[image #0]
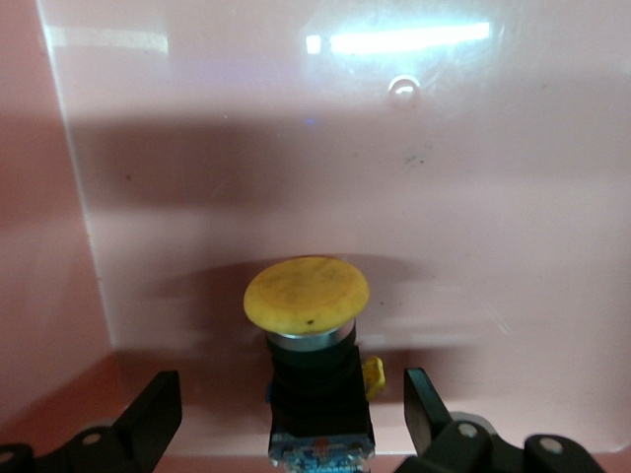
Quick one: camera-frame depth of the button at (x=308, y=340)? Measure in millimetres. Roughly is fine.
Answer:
118
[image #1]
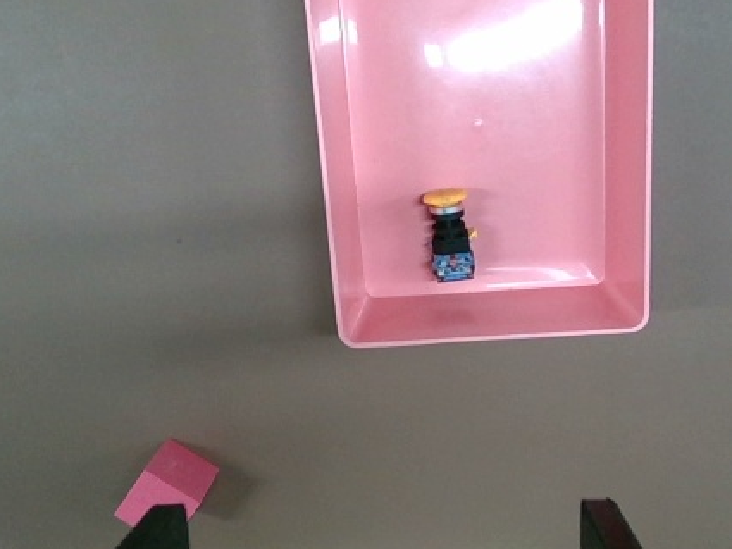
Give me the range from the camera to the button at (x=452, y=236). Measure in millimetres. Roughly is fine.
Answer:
566
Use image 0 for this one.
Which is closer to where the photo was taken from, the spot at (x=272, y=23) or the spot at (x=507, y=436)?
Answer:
spot at (x=272, y=23)
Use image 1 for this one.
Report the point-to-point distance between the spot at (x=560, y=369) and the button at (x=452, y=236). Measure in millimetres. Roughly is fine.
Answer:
172
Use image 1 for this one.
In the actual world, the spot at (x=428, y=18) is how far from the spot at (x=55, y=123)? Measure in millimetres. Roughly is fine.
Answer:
337
